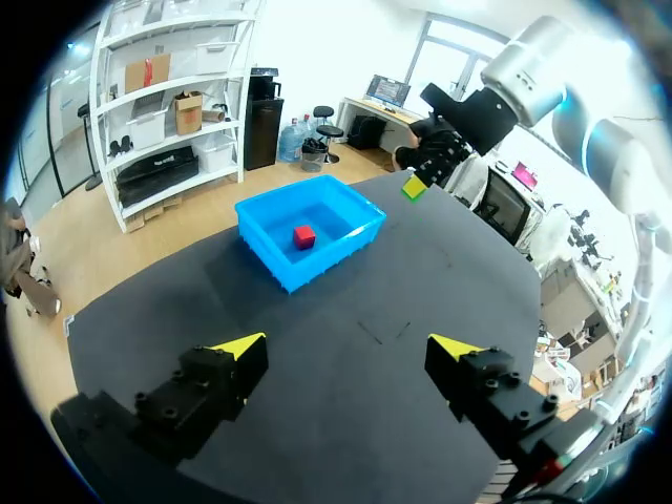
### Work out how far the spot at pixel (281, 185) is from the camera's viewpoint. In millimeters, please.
Estimated at 1763 mm.

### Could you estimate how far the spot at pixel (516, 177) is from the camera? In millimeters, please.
1967 mm.

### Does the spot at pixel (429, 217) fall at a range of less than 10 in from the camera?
No.

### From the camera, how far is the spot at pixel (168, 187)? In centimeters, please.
The camera is 118.0 cm from the spot at pixel (168, 187).

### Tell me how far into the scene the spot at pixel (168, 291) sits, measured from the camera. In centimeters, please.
It's about 26.5 cm away.

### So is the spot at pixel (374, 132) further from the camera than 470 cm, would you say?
No.

